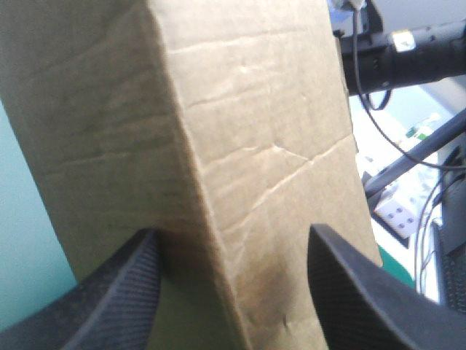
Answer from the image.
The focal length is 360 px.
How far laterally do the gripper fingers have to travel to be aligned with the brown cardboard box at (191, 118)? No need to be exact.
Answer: 12 mm to the left
